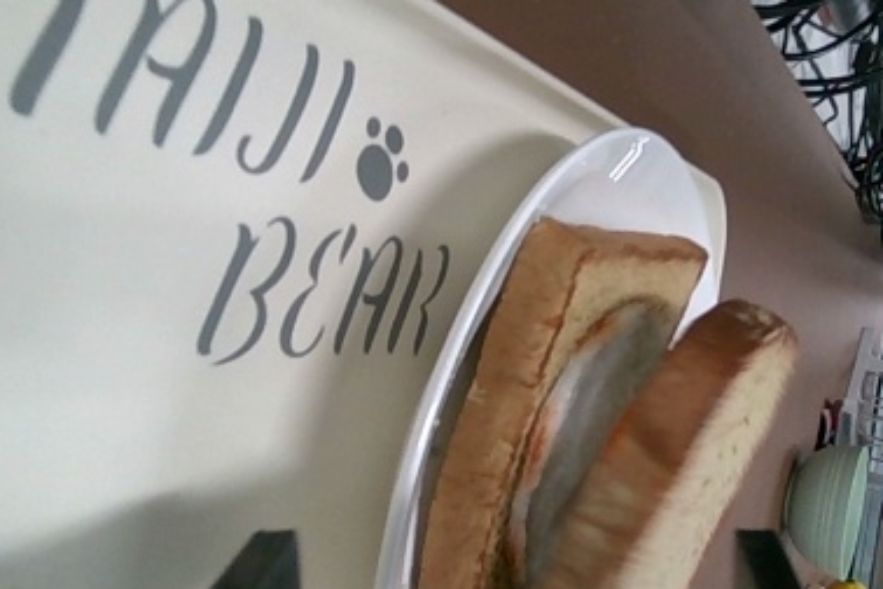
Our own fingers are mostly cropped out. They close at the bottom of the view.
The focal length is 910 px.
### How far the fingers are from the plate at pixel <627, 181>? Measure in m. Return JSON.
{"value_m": 0.139}

